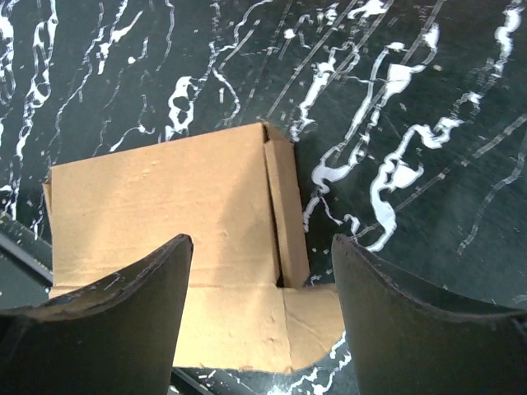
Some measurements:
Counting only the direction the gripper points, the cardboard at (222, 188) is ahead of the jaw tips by 1.8 inches.
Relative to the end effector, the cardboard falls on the left.
